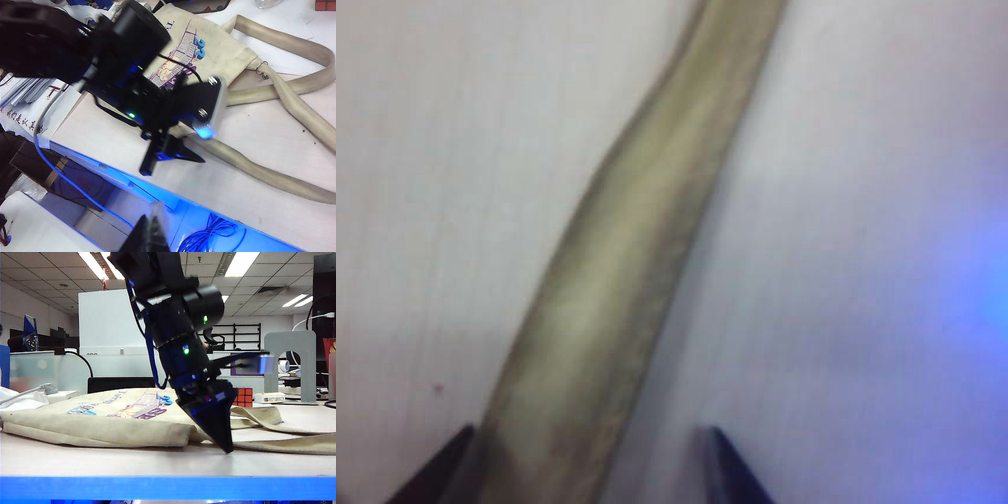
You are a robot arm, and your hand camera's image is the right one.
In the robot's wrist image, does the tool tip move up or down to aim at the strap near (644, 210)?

Up

